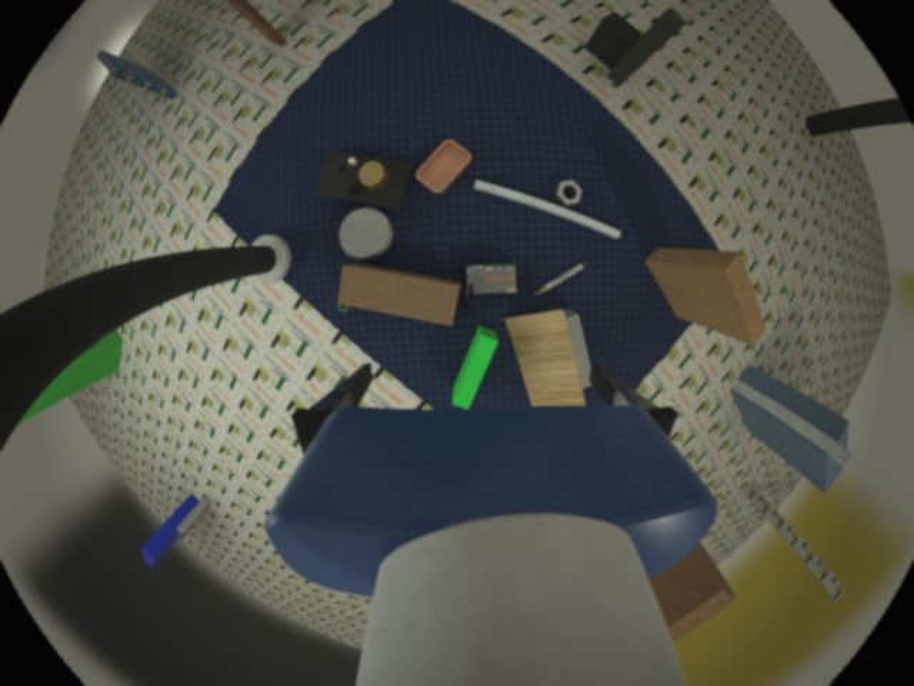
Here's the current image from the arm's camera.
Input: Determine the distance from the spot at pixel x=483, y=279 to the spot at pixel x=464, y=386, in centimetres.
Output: 16.9
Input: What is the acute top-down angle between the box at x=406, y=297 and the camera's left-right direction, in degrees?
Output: 11
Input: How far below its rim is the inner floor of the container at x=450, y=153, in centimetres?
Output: 1.6
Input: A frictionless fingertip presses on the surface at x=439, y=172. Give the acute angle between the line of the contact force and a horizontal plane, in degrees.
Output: 90
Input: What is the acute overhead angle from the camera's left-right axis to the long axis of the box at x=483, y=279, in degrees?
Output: 3
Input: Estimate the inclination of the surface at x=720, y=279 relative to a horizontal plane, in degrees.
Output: 89
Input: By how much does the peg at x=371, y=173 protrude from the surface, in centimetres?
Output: 3.3
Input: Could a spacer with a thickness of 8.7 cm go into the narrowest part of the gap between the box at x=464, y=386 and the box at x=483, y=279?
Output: no
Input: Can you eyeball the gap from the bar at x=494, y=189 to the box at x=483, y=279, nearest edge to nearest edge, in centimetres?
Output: 10.3
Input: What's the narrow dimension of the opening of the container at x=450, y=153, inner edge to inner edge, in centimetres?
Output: 4.4
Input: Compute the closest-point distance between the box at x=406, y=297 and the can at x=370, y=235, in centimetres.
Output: 1.0
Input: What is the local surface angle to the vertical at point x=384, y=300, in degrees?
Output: 90
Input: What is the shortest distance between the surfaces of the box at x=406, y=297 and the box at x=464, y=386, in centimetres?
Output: 4.5
